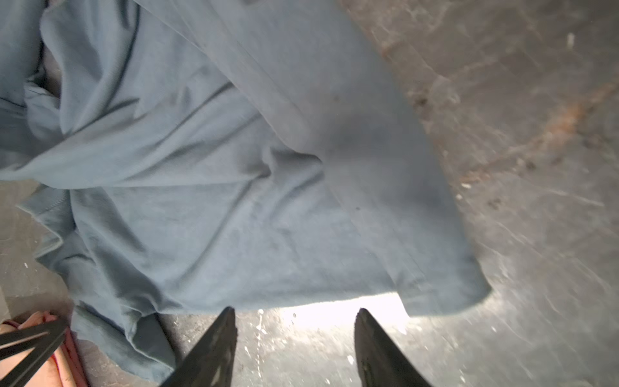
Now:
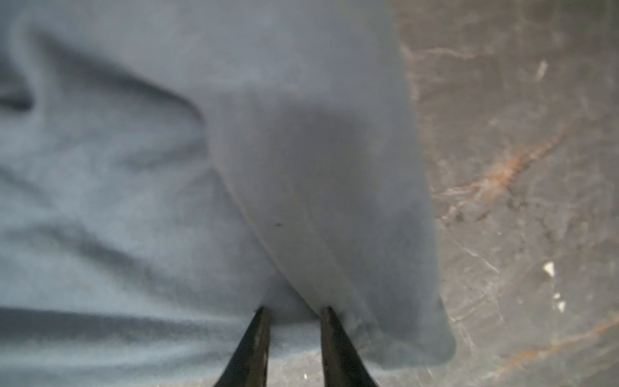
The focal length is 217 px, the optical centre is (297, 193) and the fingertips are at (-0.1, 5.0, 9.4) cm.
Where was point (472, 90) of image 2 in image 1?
[505, 78]
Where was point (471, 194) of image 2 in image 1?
[536, 146]
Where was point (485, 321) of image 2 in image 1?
[607, 255]
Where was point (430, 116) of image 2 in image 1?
[474, 106]
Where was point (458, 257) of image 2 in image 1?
[544, 198]
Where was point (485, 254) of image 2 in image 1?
[576, 192]
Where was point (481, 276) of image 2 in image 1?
[580, 211]
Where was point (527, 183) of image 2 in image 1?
[600, 122]
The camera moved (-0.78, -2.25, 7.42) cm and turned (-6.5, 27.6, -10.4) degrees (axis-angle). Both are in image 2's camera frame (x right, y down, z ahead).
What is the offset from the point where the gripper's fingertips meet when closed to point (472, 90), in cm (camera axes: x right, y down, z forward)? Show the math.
Same point in image 1: (505, 78)
Lens distortion: small
Corrected for the turn = (505, 78) rotated by (6.5, -27.6, 10.4) degrees = (379, 104)
Shift in x = 379 − 472 = -93 px
Pixels from centre = 379 − 297 = 82 px
Depth = (focal length × move right − pixels from centre × move ahead) ÷ shift = (217 × (-0.78) − 82 × 7.42) ÷ (-93) = (-169.26 − 608.44) ÷ (-93) = -777.7 ÷ (-93) = 8.4 cm
Right of the camera ≈ 6.8 cm
Down from the camera ≈ -3.7 cm
Offset = (right, down, depth) − fingertips = (6.8, -3.7, 8.4) − (-0.1, 5.0, 9.4) = (6.9, -8.7, -1.0) cm
Between the fingers? no
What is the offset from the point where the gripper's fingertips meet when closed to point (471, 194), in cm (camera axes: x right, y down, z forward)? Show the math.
Same point in image 1: (536, 146)
Lens distortion: small
Corrected for the turn = (536, 146) rotated by (6.5, -27.6, 10.4) degrees = (384, 161)
Shift in x = 384 − 471 = -87 px
Pixels from centre = 384 − 297 = 87 px
Depth = (focal length × move right − pixels from centre × move ahead) ÷ shift = (217 × (-0.78) − 87 × 7.42) ÷ (-87) = (-169.26 − 645.54) ÷ (-87) = -814.8 ÷ (-87) = 9.4 cm
Right of the camera = (x − centre x) × depth ÷ focal length = (471 − 297) × 9.4 ÷ 217 = 7.5 cm
Down from the camera = (y − centre y) × depth ÷ focal length = (194 − 193) × 9.4 ÷ 217 = 0.0 cm
Offset = (right, down, depth) − fingertips = (7.5, 0.0, 9.4) − (-0.1, 5.0, 9.4) = (7.6, -5.0, 0.0) cm
Between the fingers? no
